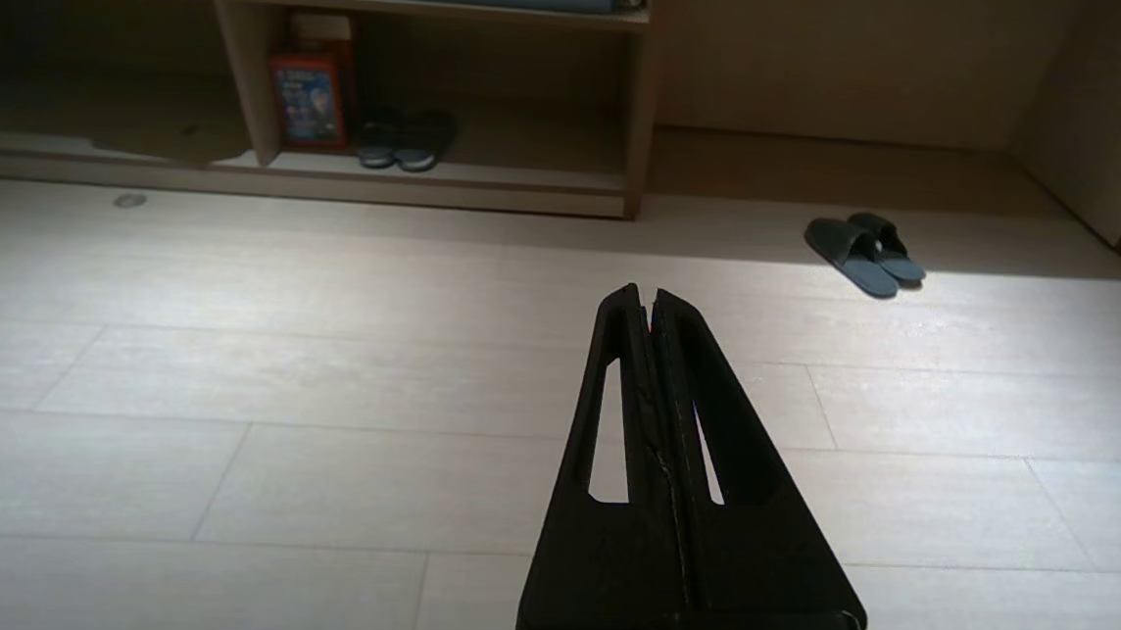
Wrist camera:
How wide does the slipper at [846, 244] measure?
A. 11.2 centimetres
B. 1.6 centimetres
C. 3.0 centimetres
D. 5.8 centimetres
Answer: A.
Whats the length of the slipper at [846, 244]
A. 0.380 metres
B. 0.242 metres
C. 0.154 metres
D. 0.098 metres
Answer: B.
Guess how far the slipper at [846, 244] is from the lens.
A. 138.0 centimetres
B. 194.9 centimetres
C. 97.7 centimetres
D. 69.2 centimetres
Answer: A.
